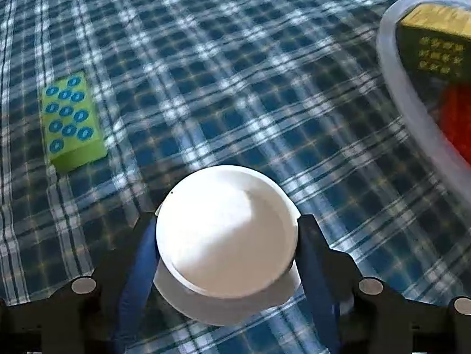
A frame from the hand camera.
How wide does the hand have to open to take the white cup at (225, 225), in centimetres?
4.6

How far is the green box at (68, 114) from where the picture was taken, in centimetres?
17.3

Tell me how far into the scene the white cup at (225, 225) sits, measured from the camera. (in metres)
0.107

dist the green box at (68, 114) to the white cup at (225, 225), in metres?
0.117

